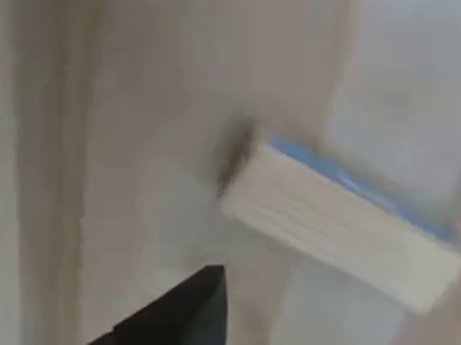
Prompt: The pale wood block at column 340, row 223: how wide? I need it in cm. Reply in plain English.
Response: Around 2.8 cm across.

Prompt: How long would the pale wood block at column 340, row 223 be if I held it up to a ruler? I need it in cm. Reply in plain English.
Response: It's about 8.1 cm long.

